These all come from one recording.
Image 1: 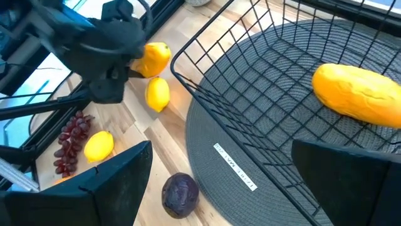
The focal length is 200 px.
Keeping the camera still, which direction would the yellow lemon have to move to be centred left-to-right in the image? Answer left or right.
Right.
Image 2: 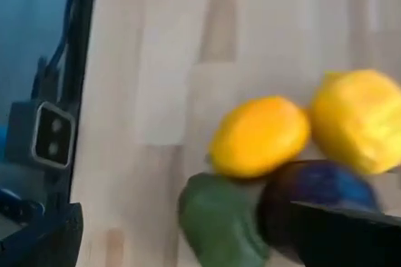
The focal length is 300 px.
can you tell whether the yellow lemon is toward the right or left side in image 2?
Right.
